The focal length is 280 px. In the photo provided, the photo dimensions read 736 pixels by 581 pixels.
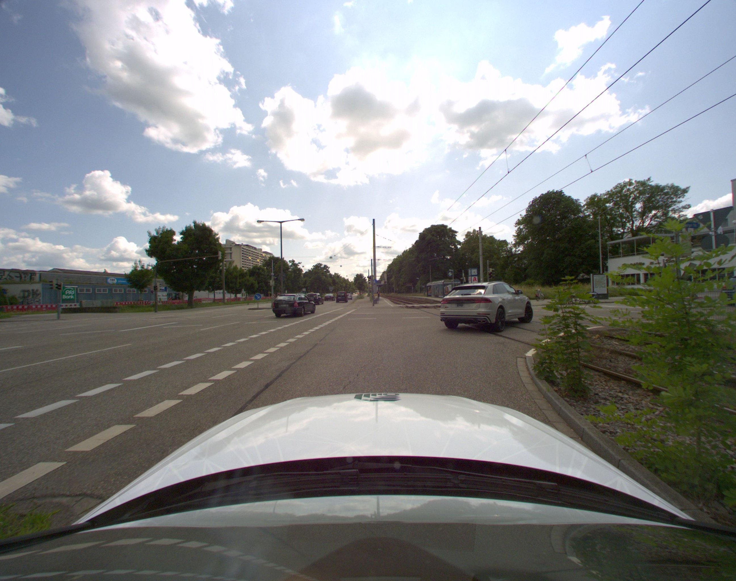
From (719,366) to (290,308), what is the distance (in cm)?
1530

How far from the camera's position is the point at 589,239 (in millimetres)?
42742

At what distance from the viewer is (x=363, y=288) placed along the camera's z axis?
72604 mm

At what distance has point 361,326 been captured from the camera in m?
11.5

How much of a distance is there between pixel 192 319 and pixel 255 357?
12.4m

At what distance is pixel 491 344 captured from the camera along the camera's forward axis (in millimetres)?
7055

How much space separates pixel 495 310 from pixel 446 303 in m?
1.54

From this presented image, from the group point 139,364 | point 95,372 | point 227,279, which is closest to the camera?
point 95,372

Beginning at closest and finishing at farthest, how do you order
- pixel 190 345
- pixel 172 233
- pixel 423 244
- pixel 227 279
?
1. pixel 190 345
2. pixel 172 233
3. pixel 227 279
4. pixel 423 244

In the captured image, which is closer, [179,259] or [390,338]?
[390,338]

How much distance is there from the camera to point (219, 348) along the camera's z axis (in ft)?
24.3

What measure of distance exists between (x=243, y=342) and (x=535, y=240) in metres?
54.1

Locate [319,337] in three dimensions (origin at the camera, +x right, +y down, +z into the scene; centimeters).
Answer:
(-177, 157, 908)

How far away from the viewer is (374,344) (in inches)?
301

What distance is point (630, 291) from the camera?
2179mm

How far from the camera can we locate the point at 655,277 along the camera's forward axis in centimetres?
214

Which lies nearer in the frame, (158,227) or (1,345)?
(1,345)

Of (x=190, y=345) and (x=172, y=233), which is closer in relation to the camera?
(x=190, y=345)

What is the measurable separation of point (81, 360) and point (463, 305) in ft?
32.9

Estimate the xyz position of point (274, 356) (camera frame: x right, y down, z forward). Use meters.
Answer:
(-2.30, 1.56, 6.42)

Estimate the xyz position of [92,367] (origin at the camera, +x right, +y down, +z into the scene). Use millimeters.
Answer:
(-5677, 1581, 5578)

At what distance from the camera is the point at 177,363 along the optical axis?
19.3ft

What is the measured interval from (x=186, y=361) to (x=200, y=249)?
37.9m
